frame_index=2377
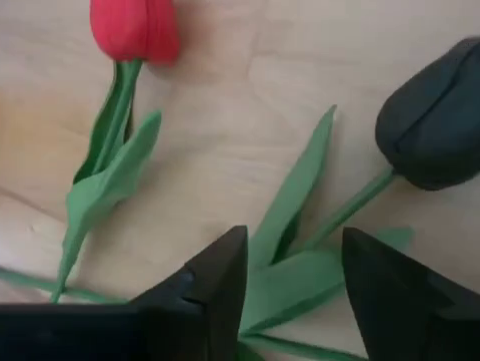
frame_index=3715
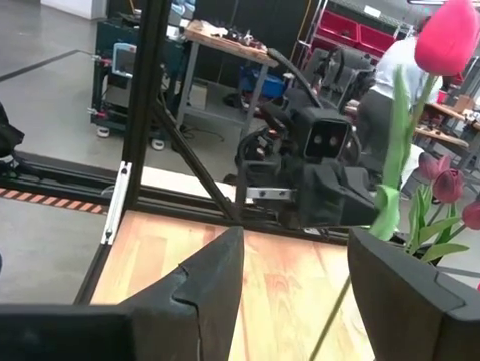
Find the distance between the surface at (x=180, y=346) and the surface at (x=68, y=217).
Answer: 2.008 m
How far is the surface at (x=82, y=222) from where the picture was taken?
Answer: 1.823 m
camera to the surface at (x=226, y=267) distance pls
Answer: 0.077 m
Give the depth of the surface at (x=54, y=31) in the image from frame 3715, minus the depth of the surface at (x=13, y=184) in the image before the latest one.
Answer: 4.615 m
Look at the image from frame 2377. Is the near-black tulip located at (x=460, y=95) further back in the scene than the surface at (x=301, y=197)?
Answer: No
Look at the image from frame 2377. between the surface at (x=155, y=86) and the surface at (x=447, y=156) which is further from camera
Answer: The surface at (x=155, y=86)
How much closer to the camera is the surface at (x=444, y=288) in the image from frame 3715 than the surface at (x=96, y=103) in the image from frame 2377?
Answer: 0.116 m
